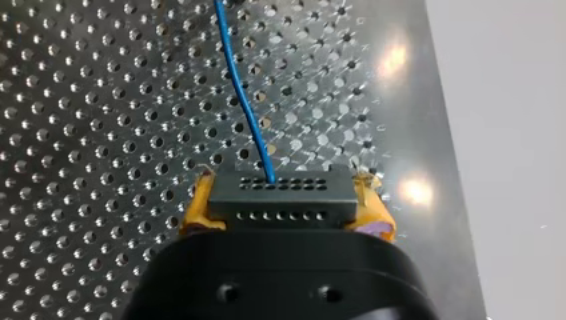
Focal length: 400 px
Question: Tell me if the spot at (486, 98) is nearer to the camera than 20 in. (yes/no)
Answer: yes

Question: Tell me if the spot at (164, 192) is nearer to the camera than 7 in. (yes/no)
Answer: no

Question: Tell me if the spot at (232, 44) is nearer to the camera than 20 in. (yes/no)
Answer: yes

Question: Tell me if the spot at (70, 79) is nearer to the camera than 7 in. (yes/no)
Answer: no

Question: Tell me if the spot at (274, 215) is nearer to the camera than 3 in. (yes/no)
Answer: no

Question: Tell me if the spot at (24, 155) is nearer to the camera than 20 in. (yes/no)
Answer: yes

